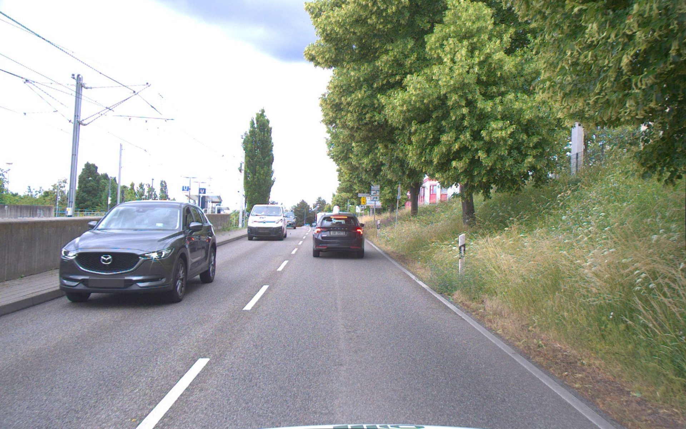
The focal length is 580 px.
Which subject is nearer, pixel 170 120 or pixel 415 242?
pixel 415 242

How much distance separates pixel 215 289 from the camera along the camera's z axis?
450 inches

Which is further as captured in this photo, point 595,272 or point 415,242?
point 415,242

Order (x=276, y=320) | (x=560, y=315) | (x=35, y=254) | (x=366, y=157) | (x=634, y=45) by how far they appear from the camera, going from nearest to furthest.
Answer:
(x=634, y=45) → (x=560, y=315) → (x=276, y=320) → (x=35, y=254) → (x=366, y=157)

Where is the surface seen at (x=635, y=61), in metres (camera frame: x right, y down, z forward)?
(2.39, -1.18, 4.81)

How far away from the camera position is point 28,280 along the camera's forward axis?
1098 cm

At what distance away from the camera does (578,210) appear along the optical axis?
13388 millimetres

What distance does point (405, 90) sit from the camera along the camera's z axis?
17563mm

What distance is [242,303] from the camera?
971 centimetres

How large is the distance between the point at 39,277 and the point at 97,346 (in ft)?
18.9

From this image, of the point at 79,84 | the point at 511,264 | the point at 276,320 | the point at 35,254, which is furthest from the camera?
the point at 79,84

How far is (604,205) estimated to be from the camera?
493 inches

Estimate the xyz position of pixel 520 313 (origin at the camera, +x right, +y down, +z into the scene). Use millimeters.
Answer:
(2598, 1478, 8703)

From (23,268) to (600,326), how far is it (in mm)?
10139

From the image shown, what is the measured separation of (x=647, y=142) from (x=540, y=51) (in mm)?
2089

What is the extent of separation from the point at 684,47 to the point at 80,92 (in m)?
27.9

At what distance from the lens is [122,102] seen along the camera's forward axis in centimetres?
2697

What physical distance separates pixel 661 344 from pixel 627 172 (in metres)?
2.71

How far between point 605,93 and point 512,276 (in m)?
3.57

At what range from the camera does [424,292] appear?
11291 millimetres

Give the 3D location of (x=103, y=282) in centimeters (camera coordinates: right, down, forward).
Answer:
(-407, 112, 957)

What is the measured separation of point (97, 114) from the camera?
26.9 meters

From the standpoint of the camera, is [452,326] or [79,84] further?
[79,84]
